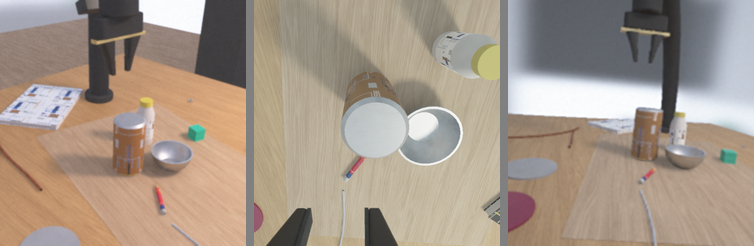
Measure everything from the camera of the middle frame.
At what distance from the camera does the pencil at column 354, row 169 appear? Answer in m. Close to 0.366 m.
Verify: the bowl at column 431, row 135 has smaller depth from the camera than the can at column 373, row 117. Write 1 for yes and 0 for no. 0
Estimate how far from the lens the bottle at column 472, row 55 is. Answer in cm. Estimated at 21.8 cm.
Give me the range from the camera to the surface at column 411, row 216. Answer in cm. It's roughly 42.9 cm from the lens.
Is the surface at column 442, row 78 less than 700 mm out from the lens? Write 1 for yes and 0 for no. 1
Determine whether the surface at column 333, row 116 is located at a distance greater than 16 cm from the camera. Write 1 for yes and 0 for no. 1
